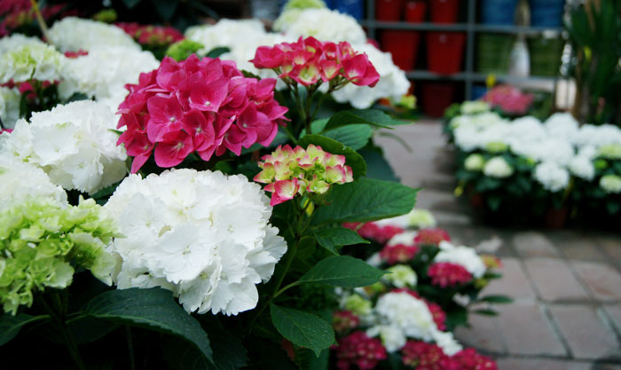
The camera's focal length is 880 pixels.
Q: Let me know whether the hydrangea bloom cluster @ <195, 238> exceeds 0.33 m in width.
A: No
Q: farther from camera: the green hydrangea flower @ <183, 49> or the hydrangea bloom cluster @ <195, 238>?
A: green hydrangea flower
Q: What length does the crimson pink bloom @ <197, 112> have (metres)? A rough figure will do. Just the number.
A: 0.18
